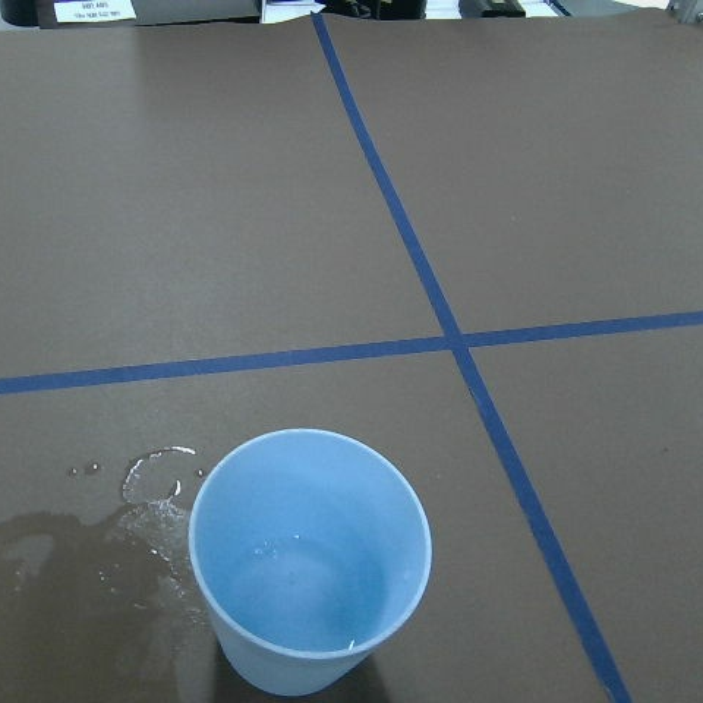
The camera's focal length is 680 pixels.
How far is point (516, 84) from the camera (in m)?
0.580
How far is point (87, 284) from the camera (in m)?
0.399
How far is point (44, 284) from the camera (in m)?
0.397
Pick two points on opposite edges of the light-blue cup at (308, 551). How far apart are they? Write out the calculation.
Physical size ~ 7.7 cm
Edge pixels: (252, 439), (362, 658)
Size in pixels = sqrt((362 - 252)**2 + (658 - 439)**2) = 245 px
